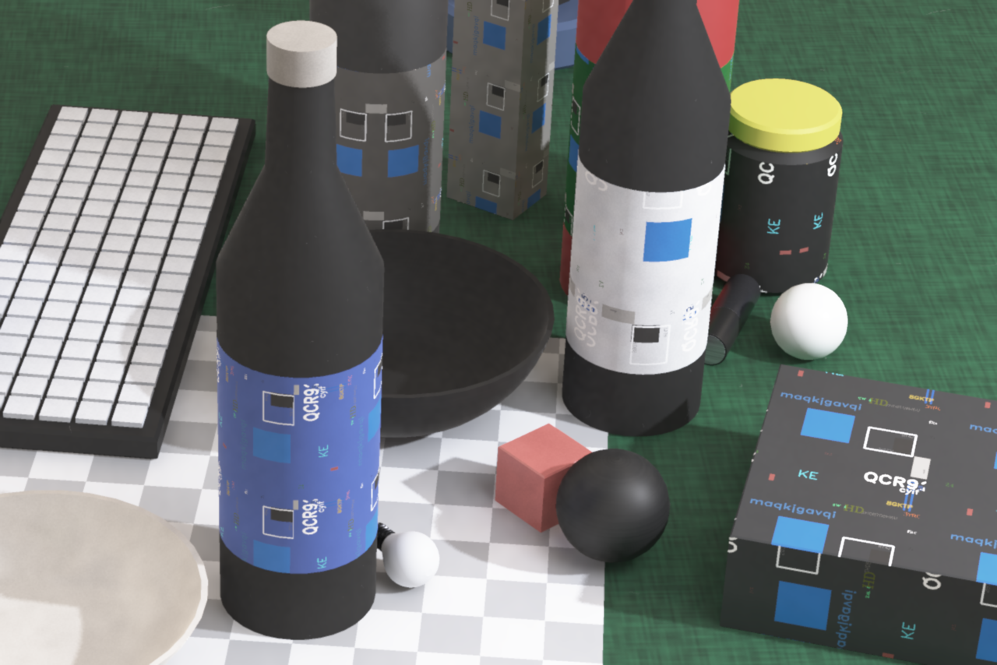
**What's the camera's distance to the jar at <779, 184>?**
1.54 m

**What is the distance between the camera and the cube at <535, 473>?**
1.36 m

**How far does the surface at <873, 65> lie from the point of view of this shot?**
1.84 m

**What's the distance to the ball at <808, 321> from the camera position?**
1.50 m

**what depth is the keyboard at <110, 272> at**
1.54 m

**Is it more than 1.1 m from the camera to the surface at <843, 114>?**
yes

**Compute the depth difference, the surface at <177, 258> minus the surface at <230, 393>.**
0.32 m

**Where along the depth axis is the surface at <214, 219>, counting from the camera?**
1.60 m

